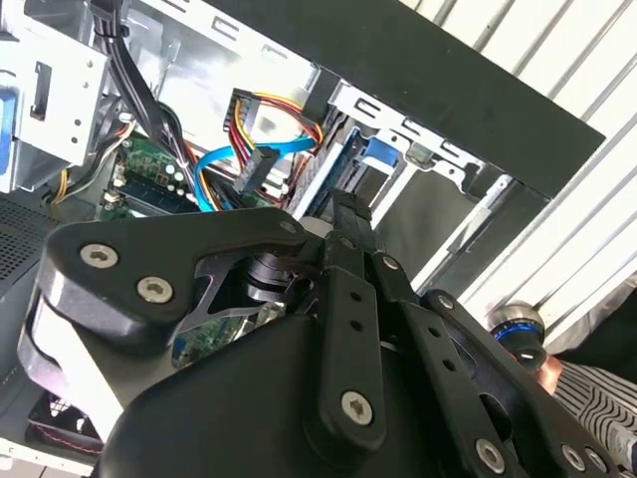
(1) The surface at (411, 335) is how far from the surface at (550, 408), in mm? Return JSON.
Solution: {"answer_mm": 36}
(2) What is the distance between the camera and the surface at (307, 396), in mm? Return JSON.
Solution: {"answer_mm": 67}
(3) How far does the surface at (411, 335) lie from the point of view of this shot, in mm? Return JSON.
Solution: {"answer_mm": 93}
